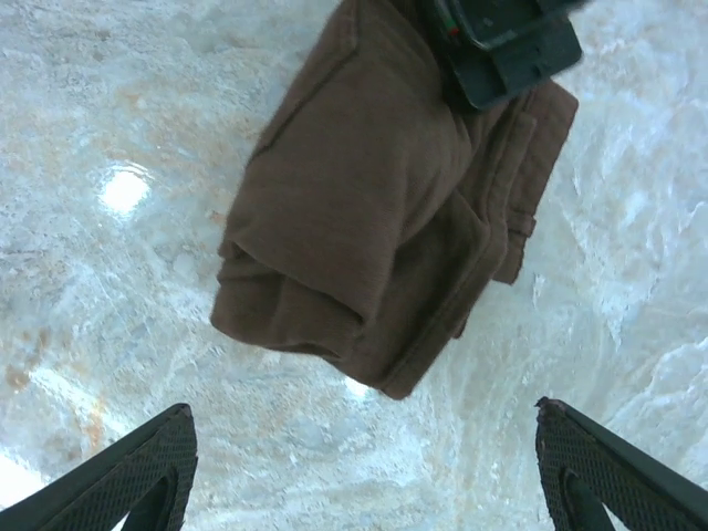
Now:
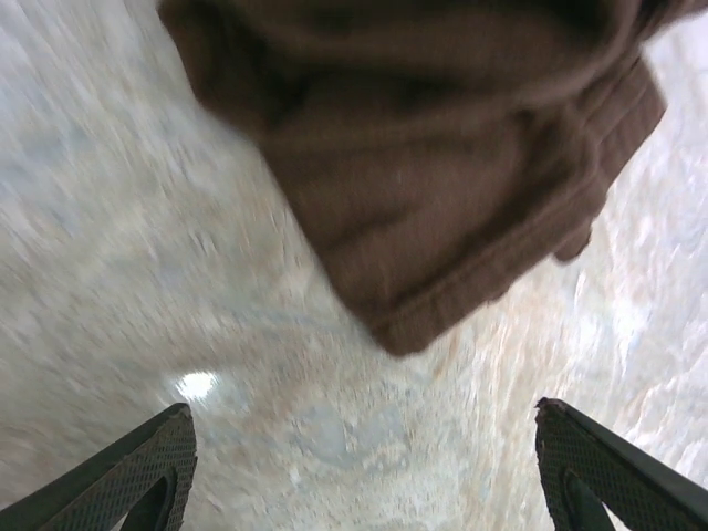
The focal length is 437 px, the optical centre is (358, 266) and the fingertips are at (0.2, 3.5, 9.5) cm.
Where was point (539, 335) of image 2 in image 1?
[491, 339]
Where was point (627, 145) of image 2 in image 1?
[544, 163]
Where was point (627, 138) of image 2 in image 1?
[542, 158]
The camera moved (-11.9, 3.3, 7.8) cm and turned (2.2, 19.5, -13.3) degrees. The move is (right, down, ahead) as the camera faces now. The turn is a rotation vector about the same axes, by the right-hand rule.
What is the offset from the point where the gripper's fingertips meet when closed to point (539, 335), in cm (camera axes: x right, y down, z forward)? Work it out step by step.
Same point in image 1: (491, 339)
Lens distortion: small
Corrected for the turn = (491, 339) rotated by (-2.2, -19.5, 13.3) degrees = (319, 364)
Disparity in x = 319 - 539 = -220 px
Pixels from centre = 319 - 358 = -39 px
Depth = (focal length · move right - pixels from centre · move ahead) / disparity = (437 · (-11.9) - (-39) · 7.8) / (-220) = (-5200.3 - (-304.2)) / (-220) = -4896.1 / (-220) = 22.3 cm
Right of the camera = (x - centre x) · depth / focal length = (539 - 358) · 22.3 / 437 = 9.2 cm
Down from the camera = (y - centre y) · depth / focal length = (335 - 266) · 22.3 / 437 = 3.5 cm
From the fingertips = (right, down, depth) - fingertips = (9.2, 3.5, 22.3) - (0.2, 3.5, 9.5) = (9.0, 0.0, 12.8) cm
Between the fingers? no
